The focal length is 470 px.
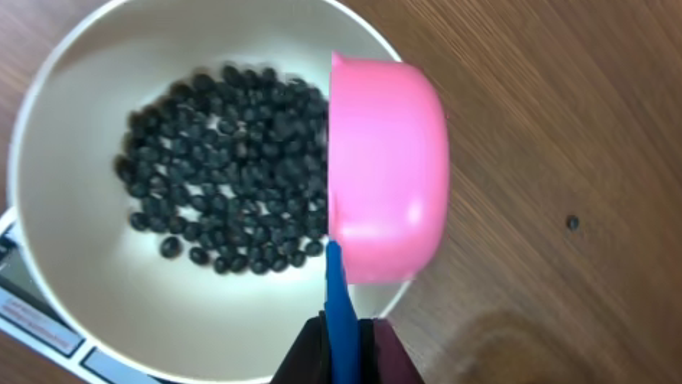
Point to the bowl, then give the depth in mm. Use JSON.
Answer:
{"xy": [68, 201], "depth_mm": 199}

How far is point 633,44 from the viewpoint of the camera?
345mm

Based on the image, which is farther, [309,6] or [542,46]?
[542,46]

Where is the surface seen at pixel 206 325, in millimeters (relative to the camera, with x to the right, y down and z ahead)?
(-64, 64, 227)

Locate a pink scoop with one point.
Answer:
(391, 171)

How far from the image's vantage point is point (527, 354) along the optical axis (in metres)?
0.359

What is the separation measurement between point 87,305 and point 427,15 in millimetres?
254

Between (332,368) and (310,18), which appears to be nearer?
(332,368)

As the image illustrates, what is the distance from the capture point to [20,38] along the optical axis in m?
0.251

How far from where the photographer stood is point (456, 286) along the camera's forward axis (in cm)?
33.6

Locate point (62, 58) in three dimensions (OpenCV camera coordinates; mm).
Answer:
(-100, -48, 167)

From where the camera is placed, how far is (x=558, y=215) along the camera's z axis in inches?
13.75

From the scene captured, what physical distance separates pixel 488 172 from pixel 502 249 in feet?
0.191

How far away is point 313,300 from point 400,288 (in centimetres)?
5.5

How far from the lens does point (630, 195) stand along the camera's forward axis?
0.363 metres

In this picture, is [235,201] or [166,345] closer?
[166,345]

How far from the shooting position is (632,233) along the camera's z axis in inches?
14.51

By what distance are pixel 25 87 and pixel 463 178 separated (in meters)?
0.273

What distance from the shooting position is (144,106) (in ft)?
0.757
